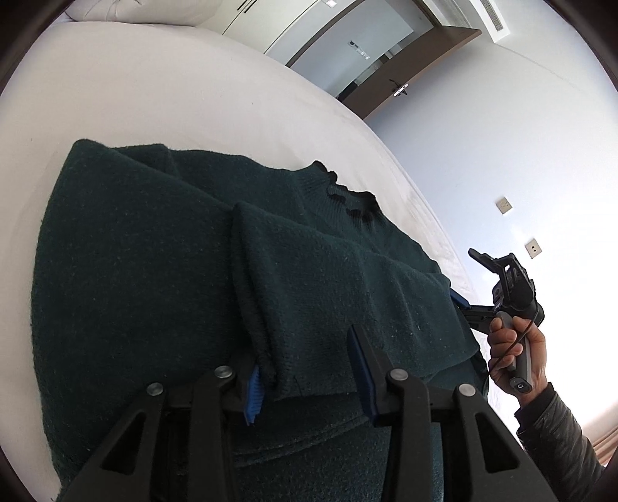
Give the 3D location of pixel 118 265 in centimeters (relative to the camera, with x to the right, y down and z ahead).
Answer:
(-7.0, 0.1, 6.7)

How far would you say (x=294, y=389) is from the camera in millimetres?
84

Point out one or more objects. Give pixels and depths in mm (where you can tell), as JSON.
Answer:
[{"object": "brown door", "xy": [406, 70]}, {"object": "dark green knitted sweater", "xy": [162, 263], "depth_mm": 81}, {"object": "white bed", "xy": [155, 89], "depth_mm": 158}]

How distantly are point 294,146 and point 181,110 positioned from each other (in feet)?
0.496

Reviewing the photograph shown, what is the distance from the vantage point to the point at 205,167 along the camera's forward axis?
12.4 cm

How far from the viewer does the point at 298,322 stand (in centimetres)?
10.0

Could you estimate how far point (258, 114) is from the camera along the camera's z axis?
0.268 metres

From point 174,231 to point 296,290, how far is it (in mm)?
61

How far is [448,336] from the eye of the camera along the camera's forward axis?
210mm

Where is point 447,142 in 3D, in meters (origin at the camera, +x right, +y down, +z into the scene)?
(1.019, -0.892, 1.351)

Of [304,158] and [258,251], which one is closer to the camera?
[258,251]

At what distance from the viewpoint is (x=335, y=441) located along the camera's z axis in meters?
0.093

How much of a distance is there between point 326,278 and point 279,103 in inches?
14.78

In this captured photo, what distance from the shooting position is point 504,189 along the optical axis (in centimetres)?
104.0

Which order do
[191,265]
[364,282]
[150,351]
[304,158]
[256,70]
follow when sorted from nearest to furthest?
[150,351], [191,265], [364,282], [304,158], [256,70]

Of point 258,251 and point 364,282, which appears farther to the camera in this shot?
point 364,282

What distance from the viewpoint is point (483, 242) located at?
1.139m

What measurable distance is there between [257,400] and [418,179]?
1.782 meters
